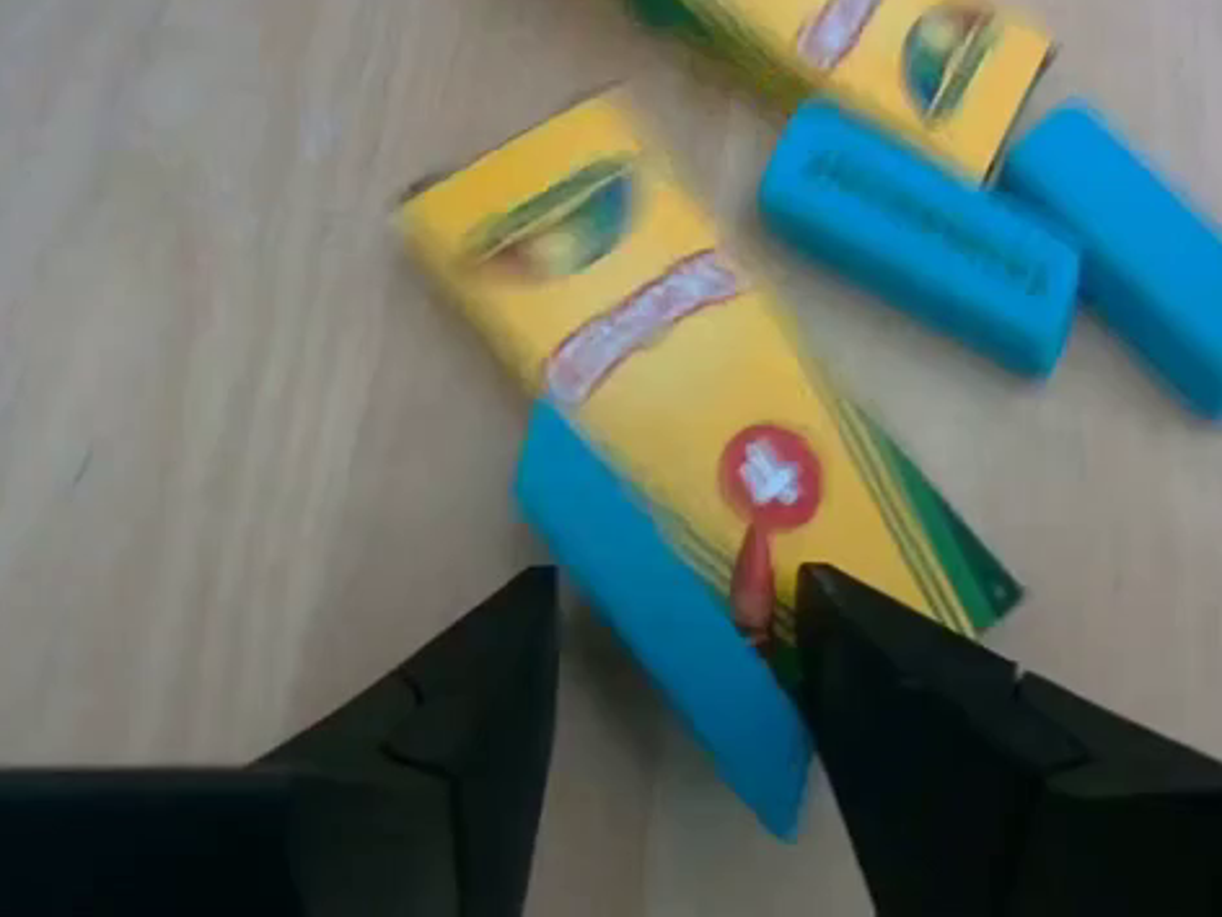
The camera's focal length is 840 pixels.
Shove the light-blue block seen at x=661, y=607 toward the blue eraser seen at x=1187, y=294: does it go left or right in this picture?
Right
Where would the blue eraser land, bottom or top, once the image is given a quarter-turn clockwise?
Bottom
